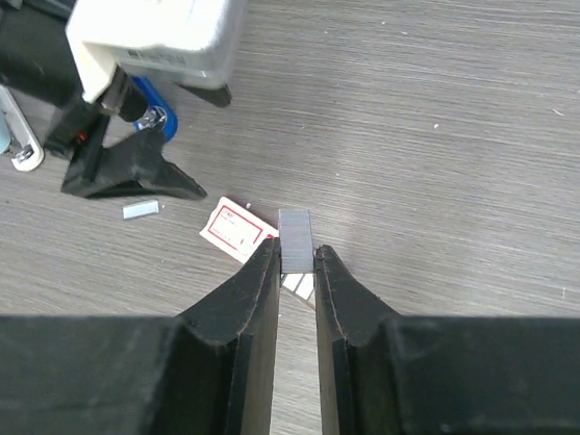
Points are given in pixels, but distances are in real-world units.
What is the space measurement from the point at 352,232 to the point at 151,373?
1.012ft

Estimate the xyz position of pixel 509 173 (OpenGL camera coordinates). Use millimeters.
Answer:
(175, 35, -316)

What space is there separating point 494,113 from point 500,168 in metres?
0.046

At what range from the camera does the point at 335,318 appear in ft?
0.262

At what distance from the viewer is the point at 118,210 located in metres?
0.383

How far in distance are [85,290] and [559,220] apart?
0.405 metres

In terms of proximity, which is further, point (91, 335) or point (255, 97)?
point (255, 97)

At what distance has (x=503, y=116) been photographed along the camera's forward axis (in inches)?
12.70

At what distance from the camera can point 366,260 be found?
329 millimetres

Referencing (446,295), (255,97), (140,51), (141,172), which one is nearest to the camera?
(140,51)

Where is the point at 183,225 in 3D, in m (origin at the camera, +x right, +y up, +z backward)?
(-0.094, -0.007, -0.367)

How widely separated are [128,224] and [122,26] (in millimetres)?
272

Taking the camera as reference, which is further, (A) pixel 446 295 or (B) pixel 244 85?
(B) pixel 244 85

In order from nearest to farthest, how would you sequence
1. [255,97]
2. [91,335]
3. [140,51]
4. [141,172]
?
[91,335] < [140,51] < [141,172] < [255,97]

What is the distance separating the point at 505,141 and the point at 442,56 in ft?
0.297

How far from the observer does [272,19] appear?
1.244 ft

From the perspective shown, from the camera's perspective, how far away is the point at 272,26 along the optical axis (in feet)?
1.241

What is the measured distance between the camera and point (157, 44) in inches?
5.14

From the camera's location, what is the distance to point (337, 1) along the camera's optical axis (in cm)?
36.8

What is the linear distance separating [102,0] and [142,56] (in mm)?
20

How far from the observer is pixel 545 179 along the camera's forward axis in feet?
1.014

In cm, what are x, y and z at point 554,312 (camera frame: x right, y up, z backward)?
(19.6, -7.1, -29.5)

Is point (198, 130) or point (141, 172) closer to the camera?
point (141, 172)
